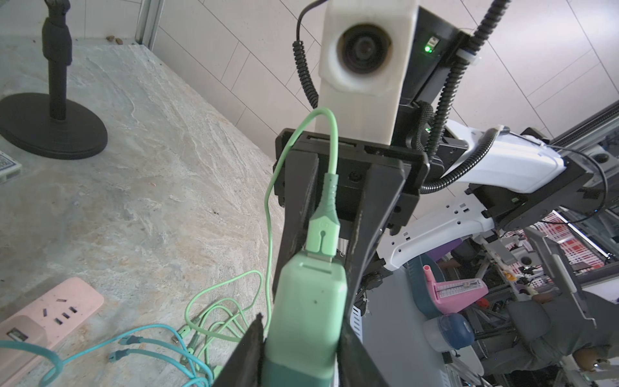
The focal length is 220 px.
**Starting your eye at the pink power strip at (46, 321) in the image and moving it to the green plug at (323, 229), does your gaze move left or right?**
Right.

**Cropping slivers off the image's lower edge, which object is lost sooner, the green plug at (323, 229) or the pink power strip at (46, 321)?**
The pink power strip.

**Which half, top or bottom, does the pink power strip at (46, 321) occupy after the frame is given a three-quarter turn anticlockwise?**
Top.

